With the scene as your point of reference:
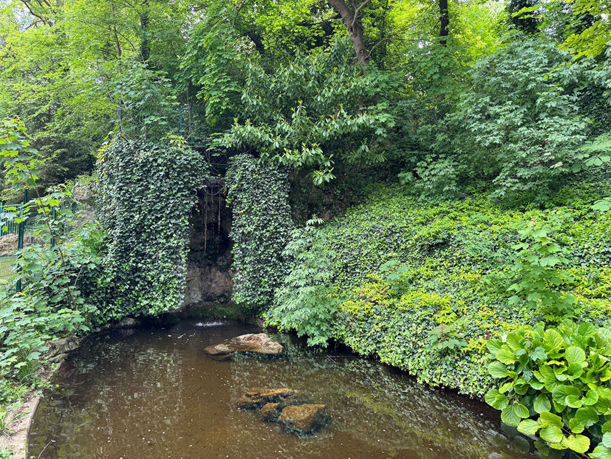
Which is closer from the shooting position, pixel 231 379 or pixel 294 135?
pixel 231 379

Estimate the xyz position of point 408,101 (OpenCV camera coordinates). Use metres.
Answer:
(2.82, -3.48, 8.82)

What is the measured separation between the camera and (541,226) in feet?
15.0

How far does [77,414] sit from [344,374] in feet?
12.5

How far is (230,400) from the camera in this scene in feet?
15.2

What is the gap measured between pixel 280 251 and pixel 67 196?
4263 mm

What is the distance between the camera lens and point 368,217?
7789 millimetres

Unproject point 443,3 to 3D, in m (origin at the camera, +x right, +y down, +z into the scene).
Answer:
(3.98, -6.52, 9.33)

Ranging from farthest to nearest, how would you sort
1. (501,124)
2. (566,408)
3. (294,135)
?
(294,135) > (501,124) > (566,408)

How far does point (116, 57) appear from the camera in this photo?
35.5 ft

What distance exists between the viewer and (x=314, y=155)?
784cm

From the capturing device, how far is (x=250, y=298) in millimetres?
7586

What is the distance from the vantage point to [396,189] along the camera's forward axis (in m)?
8.66

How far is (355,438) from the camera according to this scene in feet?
12.5

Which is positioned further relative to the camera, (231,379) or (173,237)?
(173,237)

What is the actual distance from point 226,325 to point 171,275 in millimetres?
2230

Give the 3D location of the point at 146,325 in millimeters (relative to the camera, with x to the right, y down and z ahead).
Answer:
(-3958, 2389, 8047)

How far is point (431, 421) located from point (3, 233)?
289 inches

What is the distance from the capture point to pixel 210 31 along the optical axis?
8.98m

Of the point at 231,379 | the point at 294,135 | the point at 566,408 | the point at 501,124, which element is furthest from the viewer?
the point at 294,135

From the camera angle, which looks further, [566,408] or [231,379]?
[231,379]

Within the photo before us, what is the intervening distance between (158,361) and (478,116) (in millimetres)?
8046

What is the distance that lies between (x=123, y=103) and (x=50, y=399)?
21.1 feet
